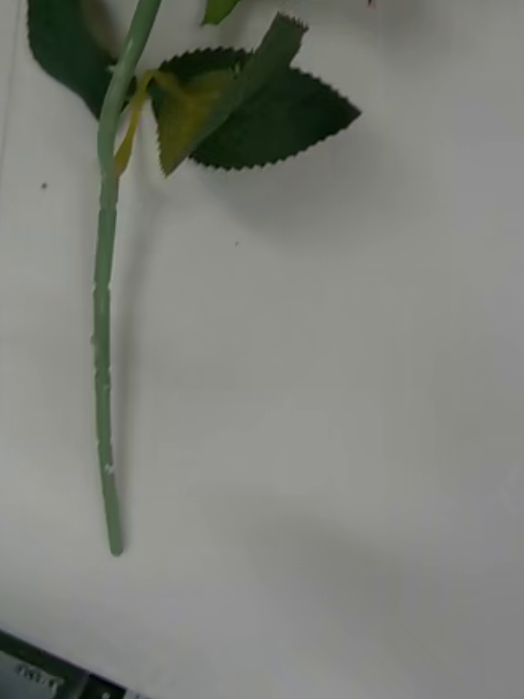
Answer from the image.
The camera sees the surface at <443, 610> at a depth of 25.1 centimetres.
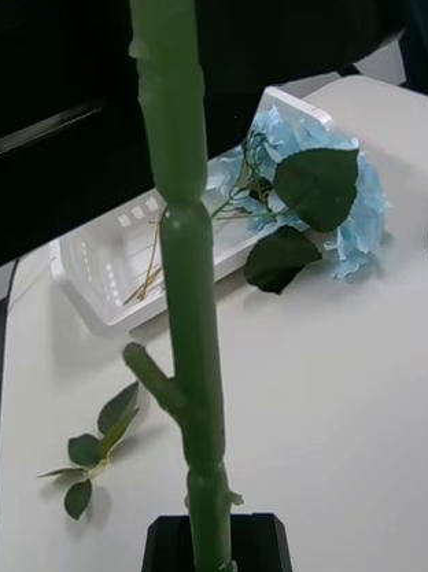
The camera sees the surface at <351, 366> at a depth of 49.2 centimetres.
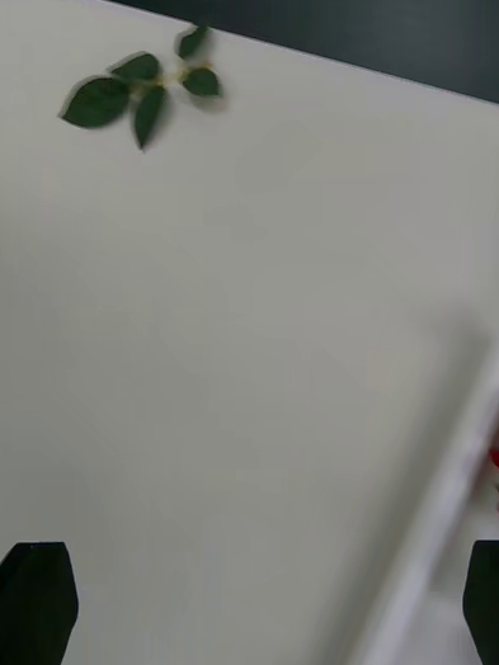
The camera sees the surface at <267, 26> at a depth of 125.9 centimetres.
